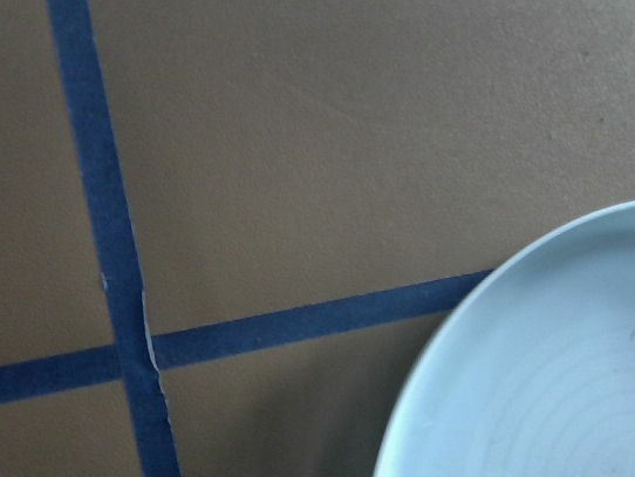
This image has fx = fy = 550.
[request] Can you tell if the spot at (456, 454) is more than 9 cm away from the camera? Answer yes or no.
[reply] yes
[request] Tell me the distance from the viewpoint to the spot at (321, 348).
[reply] 16.0 cm
[request] how far away is the spot at (552, 191) from the spot at (456, 454)
[reply] 8.7 cm
[request] Estimate how far the spot at (582, 68) lies from the spot at (463, 123) in the physical scene.
[reply] 4.5 cm
[request] Please tell me whether the spot at (582, 68) or the spot at (84, 54) is farther from the camera.
[reply] the spot at (582, 68)
[request] Report the depth value at the spot at (463, 123).
[reply] 16.8 cm
[request] What distance separates the spot at (552, 191) from the camera?
[reply] 17.4 cm
[request] How far does the spot at (321, 348) sit from the spot at (84, 54)?
[reply] 10.2 cm
